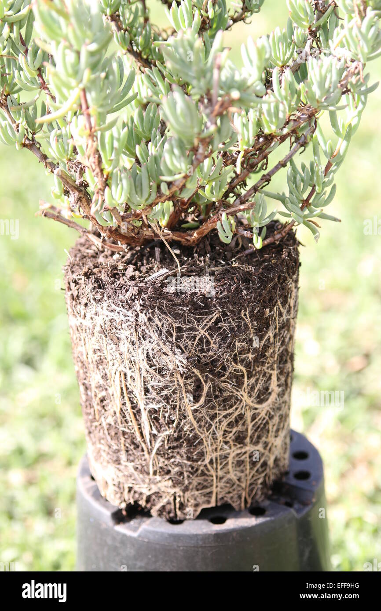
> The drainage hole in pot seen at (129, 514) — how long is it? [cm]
2.1 cm.
